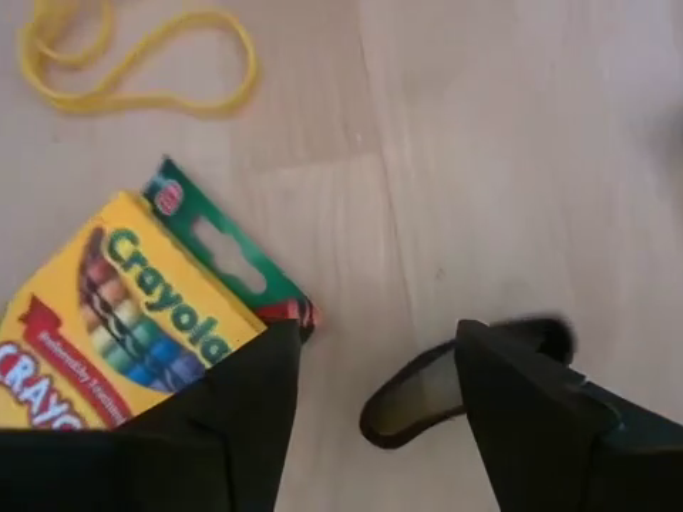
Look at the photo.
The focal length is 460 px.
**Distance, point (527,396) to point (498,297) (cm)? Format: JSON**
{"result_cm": 6.1}

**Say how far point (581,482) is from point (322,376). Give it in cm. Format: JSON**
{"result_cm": 8.1}

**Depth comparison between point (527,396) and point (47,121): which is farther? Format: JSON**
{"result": "point (47,121)"}

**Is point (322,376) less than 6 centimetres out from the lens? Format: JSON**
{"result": false}

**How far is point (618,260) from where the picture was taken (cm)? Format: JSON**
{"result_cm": 13.1}

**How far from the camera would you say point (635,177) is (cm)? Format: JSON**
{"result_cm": 13.4}

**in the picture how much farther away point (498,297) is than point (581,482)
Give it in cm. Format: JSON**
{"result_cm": 7.1}

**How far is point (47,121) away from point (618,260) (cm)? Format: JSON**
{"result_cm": 18.4}

